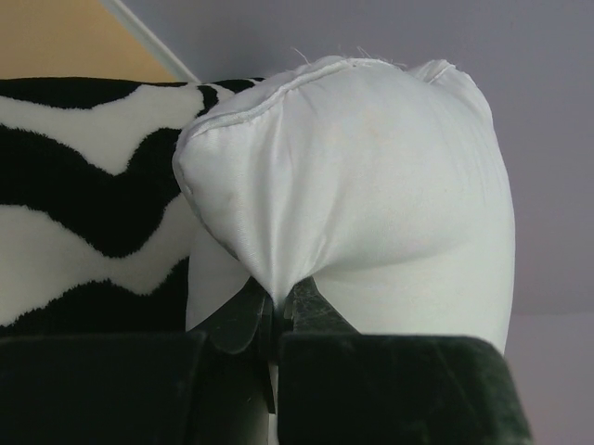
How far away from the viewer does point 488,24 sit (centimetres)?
38.6 centimetres, roughly.

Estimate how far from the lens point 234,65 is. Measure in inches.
Maybe 19.1 inches.

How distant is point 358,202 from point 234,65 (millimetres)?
About 420 millimetres.

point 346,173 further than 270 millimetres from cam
No.

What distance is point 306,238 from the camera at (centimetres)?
I'd estimate 12.0 centimetres.

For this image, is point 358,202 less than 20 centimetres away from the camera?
Yes.

